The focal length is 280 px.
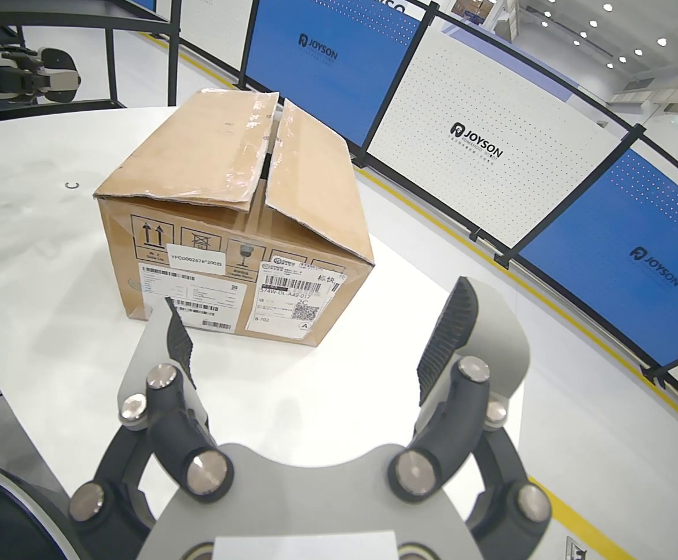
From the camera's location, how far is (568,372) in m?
1.712

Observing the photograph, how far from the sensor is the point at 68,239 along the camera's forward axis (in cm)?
32.7

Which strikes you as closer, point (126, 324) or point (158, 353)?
point (158, 353)

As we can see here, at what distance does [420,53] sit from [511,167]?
1.073 metres

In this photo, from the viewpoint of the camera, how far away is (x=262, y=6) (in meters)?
2.208

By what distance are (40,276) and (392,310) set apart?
473 millimetres

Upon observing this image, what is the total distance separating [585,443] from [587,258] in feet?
4.482

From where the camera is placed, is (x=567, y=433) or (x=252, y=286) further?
(x=567, y=433)

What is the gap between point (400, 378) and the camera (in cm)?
40.1

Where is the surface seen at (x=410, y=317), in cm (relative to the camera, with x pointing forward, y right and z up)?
(48.4, 11.6, -6.9)

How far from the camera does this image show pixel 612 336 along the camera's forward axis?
7.404 ft

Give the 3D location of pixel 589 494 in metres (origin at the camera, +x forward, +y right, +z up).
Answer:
(1.199, 1.093, -0.935)

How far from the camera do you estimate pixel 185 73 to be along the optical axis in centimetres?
229.4

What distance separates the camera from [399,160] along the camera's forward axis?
2.406 m

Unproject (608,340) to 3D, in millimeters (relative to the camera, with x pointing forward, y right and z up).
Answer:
(2203, 2105, -479)

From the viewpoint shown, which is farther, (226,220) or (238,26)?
(238,26)

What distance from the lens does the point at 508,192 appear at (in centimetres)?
215.8

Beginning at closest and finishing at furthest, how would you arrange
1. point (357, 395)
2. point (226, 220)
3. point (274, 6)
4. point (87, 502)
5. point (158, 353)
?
point (87, 502) < point (158, 353) < point (226, 220) < point (357, 395) < point (274, 6)

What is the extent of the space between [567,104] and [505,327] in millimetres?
2469

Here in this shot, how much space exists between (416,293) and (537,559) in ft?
3.777

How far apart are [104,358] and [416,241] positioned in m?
1.905

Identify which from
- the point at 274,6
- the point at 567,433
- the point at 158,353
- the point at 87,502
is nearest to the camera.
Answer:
the point at 87,502

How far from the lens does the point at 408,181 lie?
2451 mm
